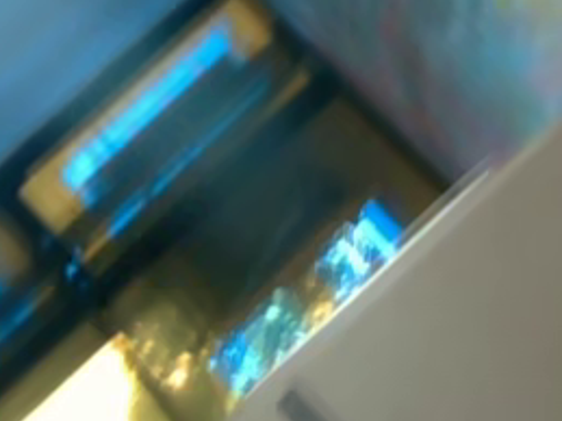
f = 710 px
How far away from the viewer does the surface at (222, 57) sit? 3.016 m
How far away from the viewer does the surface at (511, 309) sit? 0.565 m
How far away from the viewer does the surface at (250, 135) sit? 2.918 m
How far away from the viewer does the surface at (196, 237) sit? 2.907 m
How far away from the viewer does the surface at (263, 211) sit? 2.853 m
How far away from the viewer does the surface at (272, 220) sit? 2.838 m
